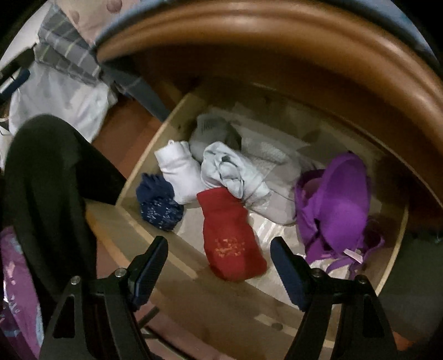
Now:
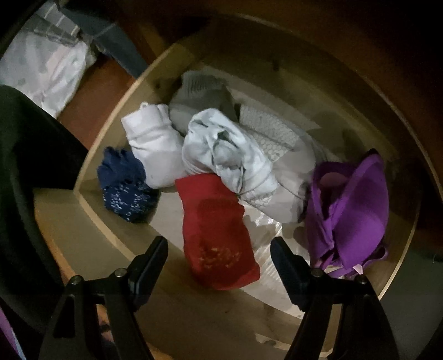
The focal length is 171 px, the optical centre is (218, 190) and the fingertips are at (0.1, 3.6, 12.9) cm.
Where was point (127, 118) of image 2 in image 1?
[159, 151]
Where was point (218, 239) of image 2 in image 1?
[228, 233]
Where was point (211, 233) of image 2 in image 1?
[223, 229]
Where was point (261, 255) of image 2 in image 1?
[266, 251]
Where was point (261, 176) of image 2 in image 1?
[255, 184]
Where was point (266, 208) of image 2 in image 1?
[266, 212]
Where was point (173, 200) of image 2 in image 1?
[196, 214]
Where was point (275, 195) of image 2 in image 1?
[271, 200]
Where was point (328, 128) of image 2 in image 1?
[314, 144]
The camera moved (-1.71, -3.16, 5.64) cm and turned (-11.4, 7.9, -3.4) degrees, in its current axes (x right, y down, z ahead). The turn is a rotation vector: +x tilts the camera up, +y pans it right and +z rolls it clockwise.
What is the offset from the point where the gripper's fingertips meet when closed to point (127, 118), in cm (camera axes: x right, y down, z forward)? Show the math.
Same point in image 1: (159, 151)
Lens distortion: too large to triangulate
Estimated depth ≈ 14.8 cm
Right of the camera ≈ -9.5 cm
Down from the camera ≈ -7.6 cm
Offset = (right, down, depth) - fingertips = (-9.5, -7.6, 14.8) - (0.1, 3.6, 12.9) = (-9.6, -11.2, 1.9) cm
Would the fingertips close on that exact spot? no
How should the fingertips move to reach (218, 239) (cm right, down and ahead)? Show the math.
Same point in image 1: (228, 233)
Lens distortion: small
With the camera's turn undone = (228, 233) rotated by (11.4, -7.9, 3.4) degrees = (203, 198)
Shift in y = 198 - 239 = -41 px
Pixels from centre = 198 - 190 = 8 px
Depth = (focal length * move down - pixels from centre * move ahead) / shift = (171 * (-3.16) - 8 * 5.64) / (-41) = (-540.36 - 45.12) / (-41) = -585.48 / (-41) = 14.3 cm
Right of the camera = (x - centre x) * depth / focal length = (218 - 218) * 14.3 / 171 = 0.0 cm
Down from the camera = (y - centre y) * depth / focal length = (239 - 190) * 14.3 / 171 = 4.1 cm
Offset = (right, down, depth) - fingertips = (0.0, 4.1, 14.3) - (0.1, 3.6, 12.9) = (-0.1, 0.5, 1.4) cm
Would the fingertips close on that exact spot? maybe
